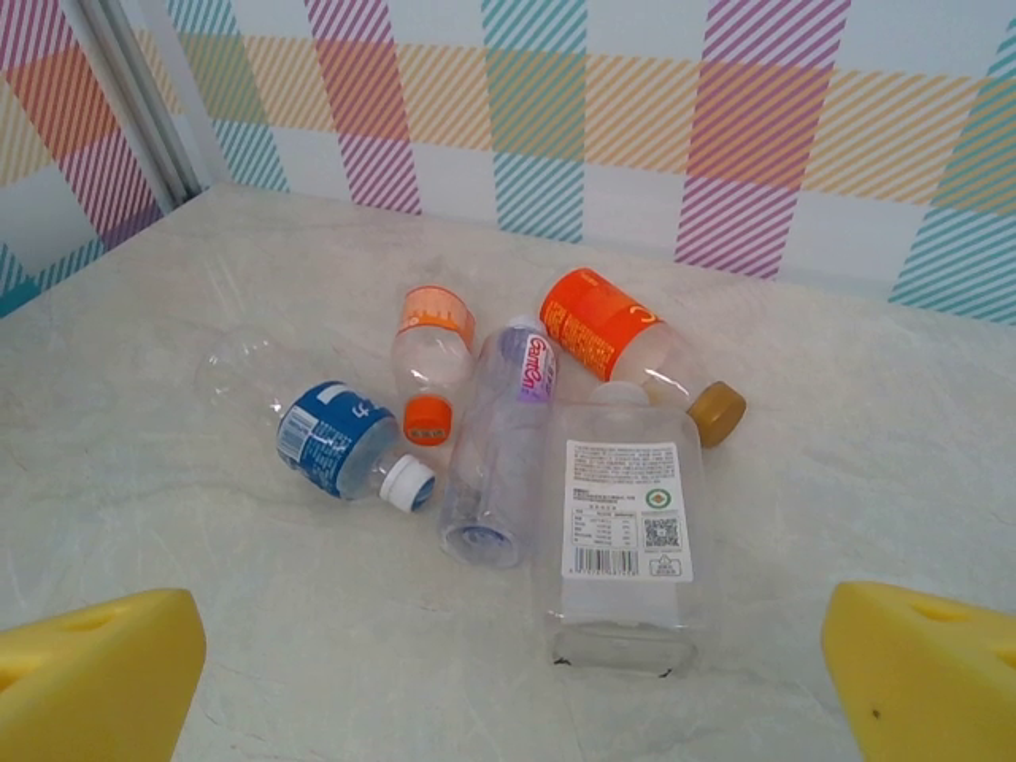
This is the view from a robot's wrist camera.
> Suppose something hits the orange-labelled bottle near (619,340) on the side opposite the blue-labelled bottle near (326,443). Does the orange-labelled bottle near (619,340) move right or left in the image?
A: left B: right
A
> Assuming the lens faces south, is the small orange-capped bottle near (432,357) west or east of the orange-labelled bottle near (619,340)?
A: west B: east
B
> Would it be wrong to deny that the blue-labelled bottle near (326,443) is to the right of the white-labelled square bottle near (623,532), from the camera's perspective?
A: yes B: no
B
